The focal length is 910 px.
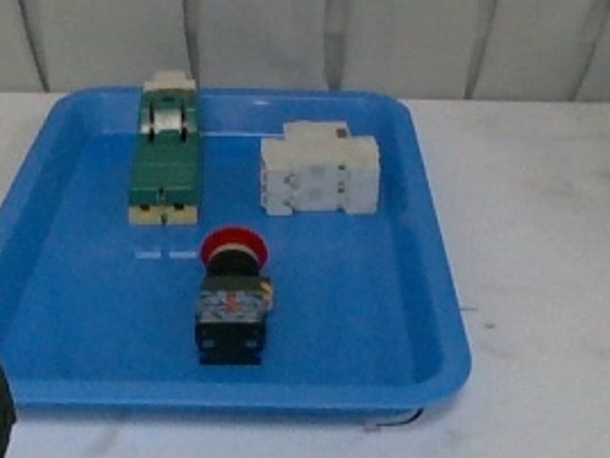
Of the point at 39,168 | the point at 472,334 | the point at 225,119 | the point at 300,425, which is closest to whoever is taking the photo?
the point at 300,425

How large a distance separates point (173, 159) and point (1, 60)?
0.218 metres

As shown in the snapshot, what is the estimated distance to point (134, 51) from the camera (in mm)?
712

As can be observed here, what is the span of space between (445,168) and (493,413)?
249 millimetres

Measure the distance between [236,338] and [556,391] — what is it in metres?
0.168

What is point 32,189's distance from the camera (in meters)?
0.567

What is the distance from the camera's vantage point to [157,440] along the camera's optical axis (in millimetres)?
438

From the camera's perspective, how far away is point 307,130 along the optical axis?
0.617 metres

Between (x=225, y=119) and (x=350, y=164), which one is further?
(x=225, y=119)

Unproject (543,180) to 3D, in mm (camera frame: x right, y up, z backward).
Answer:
(172, 36, -659)

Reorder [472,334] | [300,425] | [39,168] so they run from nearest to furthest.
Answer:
[300,425] < [472,334] < [39,168]

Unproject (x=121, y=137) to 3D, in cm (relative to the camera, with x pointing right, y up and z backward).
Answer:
(-14.1, 7.1, -68.9)

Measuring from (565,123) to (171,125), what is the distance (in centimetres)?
32.5

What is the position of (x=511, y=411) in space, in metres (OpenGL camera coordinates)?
(0.103, -0.091, -0.462)

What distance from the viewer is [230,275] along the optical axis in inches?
19.35

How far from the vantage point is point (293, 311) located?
0.523 m

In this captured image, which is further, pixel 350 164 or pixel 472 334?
pixel 350 164

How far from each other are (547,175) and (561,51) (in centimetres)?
12.5

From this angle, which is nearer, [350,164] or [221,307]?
[221,307]

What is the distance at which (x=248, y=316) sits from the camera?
0.468 meters

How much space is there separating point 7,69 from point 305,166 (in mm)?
292

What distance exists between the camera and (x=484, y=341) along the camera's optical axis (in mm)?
507

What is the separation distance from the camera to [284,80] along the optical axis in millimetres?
735
